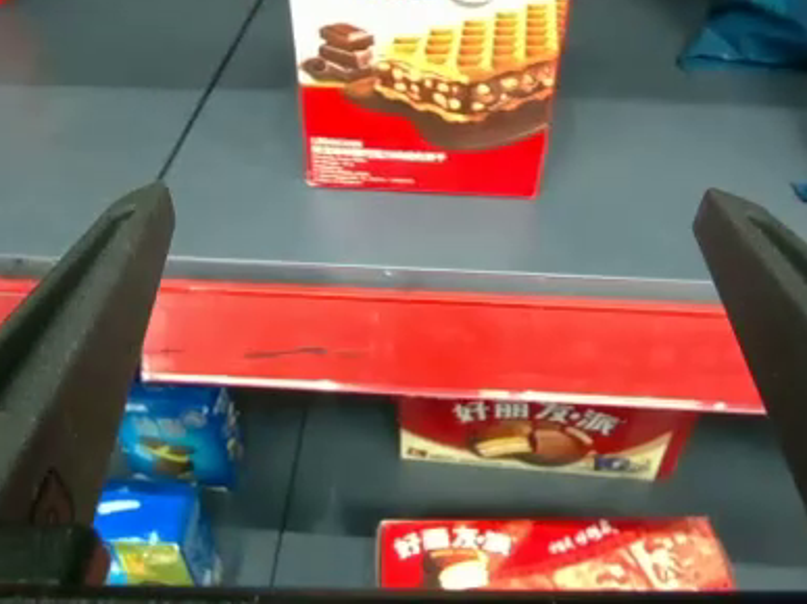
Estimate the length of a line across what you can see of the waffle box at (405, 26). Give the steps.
Real span: about 10.7 cm
Opposite edges: (292, 26), (566, 26)
Span in pixels = 566 - 292 = 274 px
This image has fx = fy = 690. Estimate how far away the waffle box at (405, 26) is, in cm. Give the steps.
Depth = focal length * real span / span in pixels = 690 * 10.7 / 274 = 26.9 cm
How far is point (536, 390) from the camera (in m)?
0.262
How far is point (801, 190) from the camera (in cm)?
29.1
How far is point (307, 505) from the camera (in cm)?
61.8
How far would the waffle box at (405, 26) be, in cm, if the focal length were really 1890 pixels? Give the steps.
Depth = focal length * real span / span in pixels = 1890 * 10.7 / 274 = 73.8 cm
